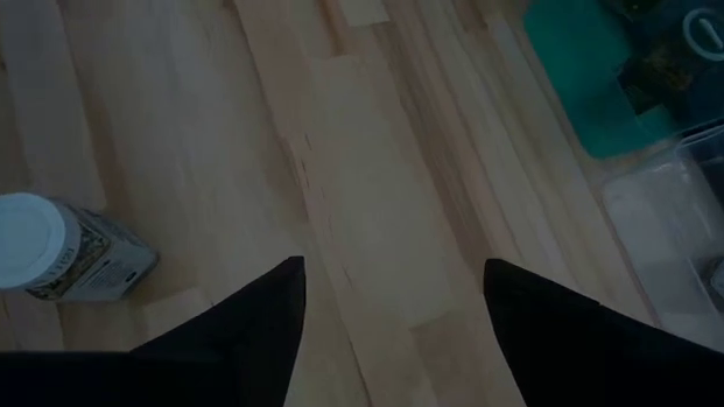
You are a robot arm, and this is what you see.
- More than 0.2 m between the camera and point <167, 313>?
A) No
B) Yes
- B
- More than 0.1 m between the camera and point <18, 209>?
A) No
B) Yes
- B
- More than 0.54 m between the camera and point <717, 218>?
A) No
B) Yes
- A
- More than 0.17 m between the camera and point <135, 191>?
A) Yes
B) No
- A
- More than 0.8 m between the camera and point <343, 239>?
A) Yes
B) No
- B
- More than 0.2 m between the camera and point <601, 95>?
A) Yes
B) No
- A
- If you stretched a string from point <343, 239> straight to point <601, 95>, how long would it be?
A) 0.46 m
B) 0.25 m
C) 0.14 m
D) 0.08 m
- B
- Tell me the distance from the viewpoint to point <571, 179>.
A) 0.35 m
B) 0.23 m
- A
